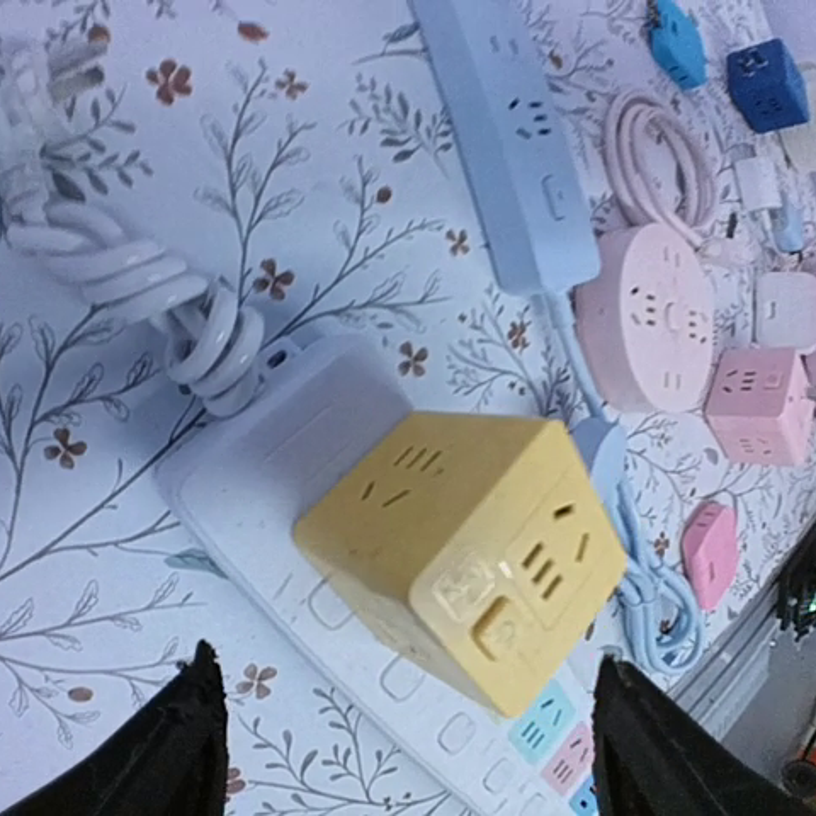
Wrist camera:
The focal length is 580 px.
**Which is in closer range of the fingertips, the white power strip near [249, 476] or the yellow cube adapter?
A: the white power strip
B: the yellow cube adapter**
B

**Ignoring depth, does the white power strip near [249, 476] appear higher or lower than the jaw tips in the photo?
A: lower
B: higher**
B

